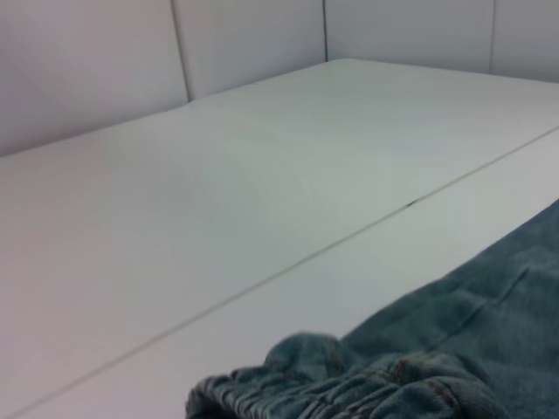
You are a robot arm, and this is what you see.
(1) Of the spot at (x=136, y=168) and the spot at (x=427, y=15), which has the smaller depth? Format: JSON
Solution: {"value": "spot at (x=136, y=168)"}
(2) From the camera, how far is the spot at (x=235, y=184)? (Unit: inches) Format: JSON
Solution: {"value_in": 25.1}
(3) I want to know how far the spot at (x=514, y=131) is from the camera. (Unit: inches) Format: JSON
Solution: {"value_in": 27.4}
(4) what depth is the spot at (x=493, y=229) at
(Unit: inches) Format: JSON
Solution: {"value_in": 18.9}
(5) Which of the spot at (x=320, y=169) and the spot at (x=305, y=216) is at the greater distance from the camera? Format: JSON
Solution: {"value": "spot at (x=320, y=169)"}
(6) Please estimate how far the spot at (x=305, y=216) lies from the spot at (x=493, y=229). (Unit: inches) Format: JSON
Solution: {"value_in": 7.0}
(7) what's the real distance the spot at (x=427, y=15) to the spot at (x=136, y=168)
(Unit: inches) Format: JSON
Solution: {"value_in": 26.1}
